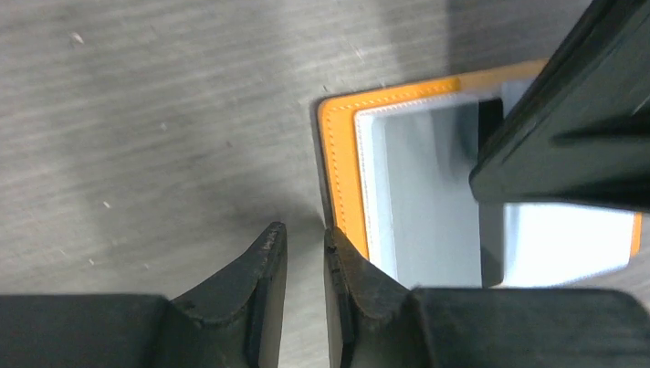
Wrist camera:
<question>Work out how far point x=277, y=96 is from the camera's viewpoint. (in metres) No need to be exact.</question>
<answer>Roughly 0.14 metres</answer>
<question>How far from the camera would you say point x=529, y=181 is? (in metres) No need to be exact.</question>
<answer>Roughly 0.13 metres</answer>
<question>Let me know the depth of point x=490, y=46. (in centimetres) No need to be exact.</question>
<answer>Roughly 16 centimetres</answer>
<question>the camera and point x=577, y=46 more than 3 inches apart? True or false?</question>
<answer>True</answer>
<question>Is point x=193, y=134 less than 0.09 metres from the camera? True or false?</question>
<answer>False</answer>
